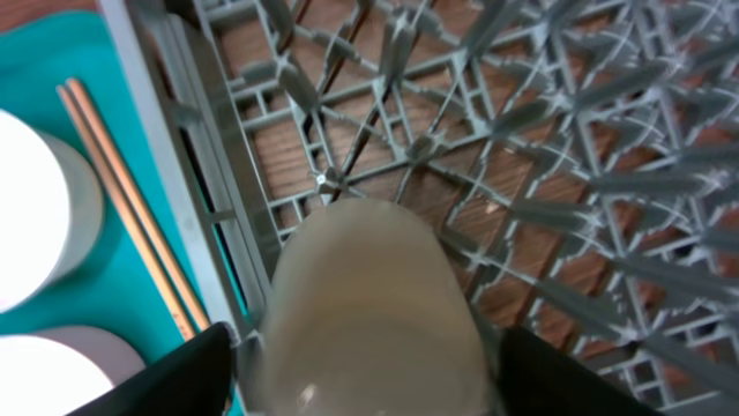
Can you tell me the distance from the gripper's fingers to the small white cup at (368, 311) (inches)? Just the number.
0.8
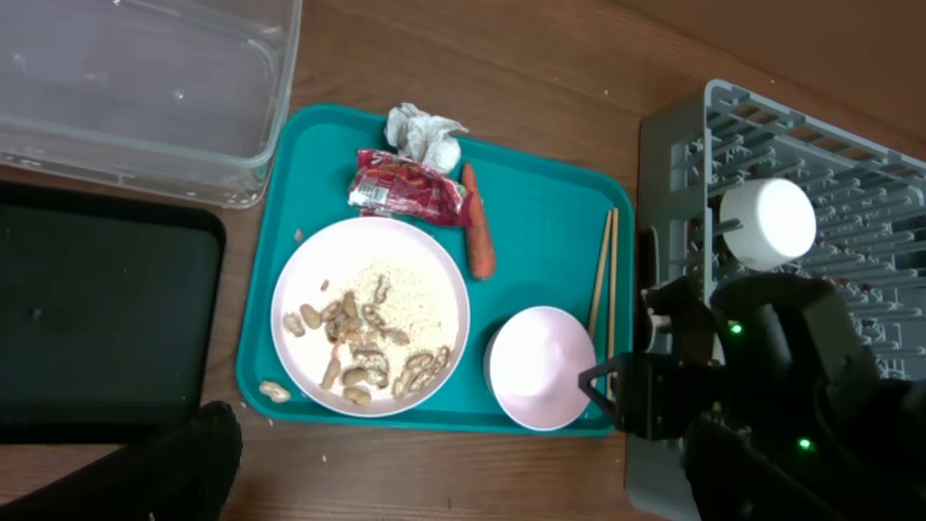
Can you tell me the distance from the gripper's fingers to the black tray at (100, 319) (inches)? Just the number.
16.4
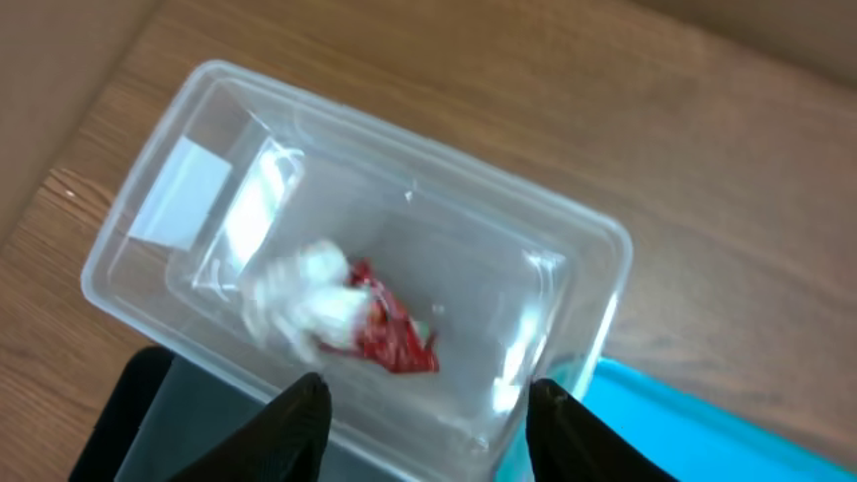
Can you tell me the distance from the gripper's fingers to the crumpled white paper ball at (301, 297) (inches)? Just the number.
9.2
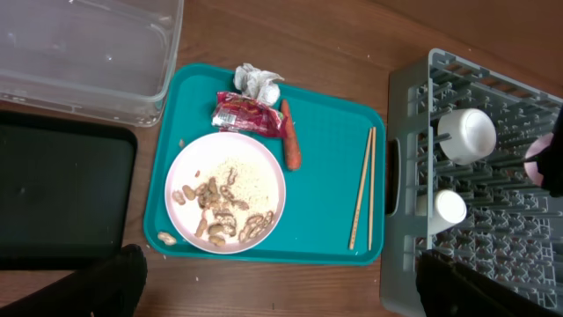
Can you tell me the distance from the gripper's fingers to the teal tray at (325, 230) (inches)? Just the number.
17.1
